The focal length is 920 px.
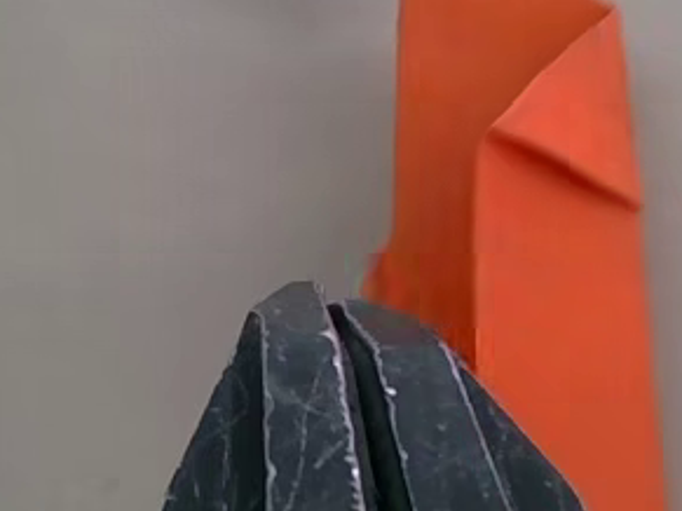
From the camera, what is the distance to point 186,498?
0.068 meters

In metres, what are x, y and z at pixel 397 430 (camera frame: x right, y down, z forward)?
(0.004, 0.013, 0.071)

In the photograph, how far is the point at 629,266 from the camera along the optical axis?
0.157 m

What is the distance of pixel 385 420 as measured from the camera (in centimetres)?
7.2

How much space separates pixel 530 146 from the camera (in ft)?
0.486

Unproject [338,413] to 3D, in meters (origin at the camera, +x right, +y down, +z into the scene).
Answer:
(0.000, 0.012, 0.071)

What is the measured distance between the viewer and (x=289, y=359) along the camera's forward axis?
7.6 centimetres

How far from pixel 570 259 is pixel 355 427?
83 millimetres

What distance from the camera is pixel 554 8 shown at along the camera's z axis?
0.165 meters

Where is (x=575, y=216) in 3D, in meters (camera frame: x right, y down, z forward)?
(0.038, -0.006, 0.151)

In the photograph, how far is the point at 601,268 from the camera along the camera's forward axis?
151 mm

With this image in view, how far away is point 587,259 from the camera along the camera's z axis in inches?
5.85

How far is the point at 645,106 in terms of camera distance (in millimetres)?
183
